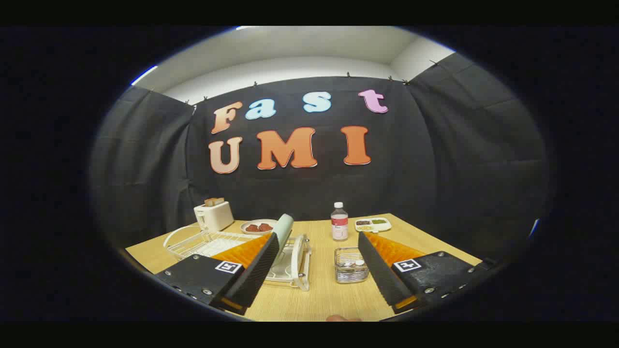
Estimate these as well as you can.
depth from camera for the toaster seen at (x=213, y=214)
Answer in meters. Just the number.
0.597

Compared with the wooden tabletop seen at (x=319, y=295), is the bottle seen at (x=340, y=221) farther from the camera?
Yes

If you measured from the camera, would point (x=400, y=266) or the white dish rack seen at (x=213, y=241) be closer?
point (x=400, y=266)

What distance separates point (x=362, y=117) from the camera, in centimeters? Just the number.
80.6

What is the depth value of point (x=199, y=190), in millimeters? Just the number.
879

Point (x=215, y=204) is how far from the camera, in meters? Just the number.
0.657

